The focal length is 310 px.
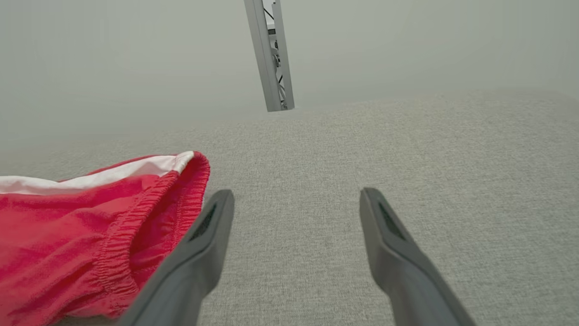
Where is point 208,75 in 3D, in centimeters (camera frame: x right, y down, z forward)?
(-18.2, -19.7, 70.5)

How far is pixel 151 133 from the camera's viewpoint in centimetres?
42.6

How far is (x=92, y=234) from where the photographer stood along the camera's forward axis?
0.207 metres

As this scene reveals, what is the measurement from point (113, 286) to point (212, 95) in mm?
604

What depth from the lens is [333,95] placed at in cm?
73.1

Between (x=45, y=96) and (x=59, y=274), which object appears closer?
(x=59, y=274)

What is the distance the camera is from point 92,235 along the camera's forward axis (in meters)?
0.205

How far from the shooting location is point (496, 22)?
625 millimetres

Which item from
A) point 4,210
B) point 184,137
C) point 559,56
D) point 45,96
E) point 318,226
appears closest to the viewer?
point 318,226

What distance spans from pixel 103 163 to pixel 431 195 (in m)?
0.347

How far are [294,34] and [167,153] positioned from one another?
429 millimetres

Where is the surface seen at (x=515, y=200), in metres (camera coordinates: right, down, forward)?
(0.169, 0.028, 0.228)

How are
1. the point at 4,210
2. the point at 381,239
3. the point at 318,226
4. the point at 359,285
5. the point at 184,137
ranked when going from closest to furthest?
the point at 381,239, the point at 359,285, the point at 318,226, the point at 4,210, the point at 184,137

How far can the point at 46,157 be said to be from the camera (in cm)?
41.3

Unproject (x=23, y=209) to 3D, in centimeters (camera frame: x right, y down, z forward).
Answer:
(-23.6, 4.1, 27.2)

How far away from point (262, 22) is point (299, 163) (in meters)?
0.459

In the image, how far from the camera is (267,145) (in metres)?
0.344

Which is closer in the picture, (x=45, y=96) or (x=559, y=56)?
(x=559, y=56)

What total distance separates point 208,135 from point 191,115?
1.283ft

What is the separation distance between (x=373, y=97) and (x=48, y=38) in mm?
725

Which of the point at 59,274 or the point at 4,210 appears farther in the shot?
the point at 4,210

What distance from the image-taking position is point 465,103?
1.282ft

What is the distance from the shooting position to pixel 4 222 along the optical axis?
0.261m
